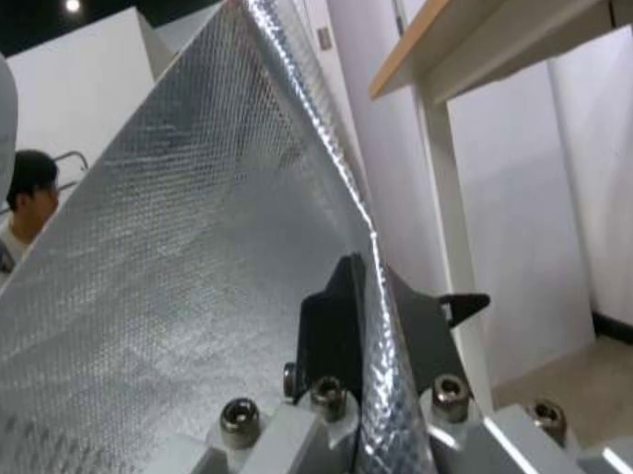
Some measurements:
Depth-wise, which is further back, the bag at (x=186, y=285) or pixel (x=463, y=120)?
That would be pixel (x=463, y=120).
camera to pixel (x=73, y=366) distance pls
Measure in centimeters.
I'd estimate 16.0 centimeters.
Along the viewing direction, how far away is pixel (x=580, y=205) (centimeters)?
The camera is 130.4 centimeters from pixel (x=580, y=205).
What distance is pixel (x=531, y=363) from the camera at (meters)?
It's 1.339 meters away.
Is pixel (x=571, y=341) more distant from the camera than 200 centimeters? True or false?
False
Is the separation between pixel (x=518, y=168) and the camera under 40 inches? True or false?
False
